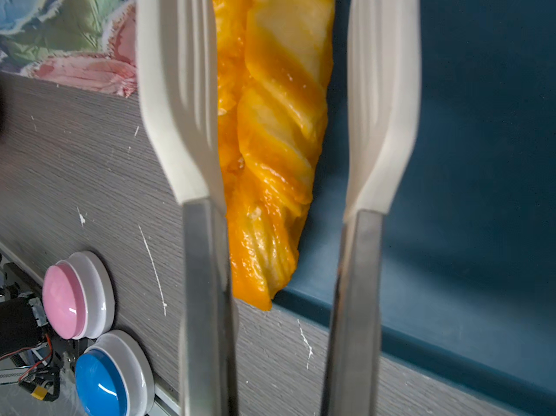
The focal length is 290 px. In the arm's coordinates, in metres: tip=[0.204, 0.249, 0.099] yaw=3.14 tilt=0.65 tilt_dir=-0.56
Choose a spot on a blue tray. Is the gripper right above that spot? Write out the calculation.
Blue tray: at (548, 278)
Spot straight below the gripper: (357, 310)
Offset right in the picture ≈ 0.078 m
Offset up in the picture ≈ 0.029 m
Picture right, in the arm's axes = (cos(yaw), sin(yaw)) = (cos(3.14), sin(3.14)) = (-1.000, 0.002)
Picture up, in the arm's axes = (-sin(yaw), cos(yaw)) = (-0.002, -1.000)
Move = offset right · picture right + offset up · picture up = 0.078 · (-1.000, 0.002) + 0.029 · (-0.002, -1.000) = (-0.078, -0.029) m
New position = tip + move = (0.204, 0.249) + (-0.078, -0.029) = (0.126, 0.220) m
Distance to move = √((-0.078)² + (-0.029)²) = 0.083 m
Lined up (within 0.02 m)? 0.083 ≥ 0.02, so no
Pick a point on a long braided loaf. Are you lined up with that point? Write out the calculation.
Long braided loaf: at (275, 8)
Spot straight below the gripper: (357, 310)
Offset right in the picture ≈ -0.026 m
Offset up in the picture ≈ 0.134 m
Picture right, in the arm's axes = (cos(yaw), sin(yaw)) = (cos(3.14), sin(3.14)) = (-1.000, 0.002)
Picture up, in the arm's axes = (-sin(yaw), cos(yaw)) = (-0.002, -1.000)
Move = offset right · picture right + offset up · picture up = -0.026 · (-1.000, 0.002) + 0.134 · (-0.002, -1.000) = (0.026, -0.134) m
New position = tip + move = (0.204, 0.249) + (0.026, -0.134) = (0.230, 0.115) m
Distance to move = √(0.026² + (-0.134)²) = 0.136 m
Lined up (within 0.02 m)? 0.136 ≥ 0.02, so no
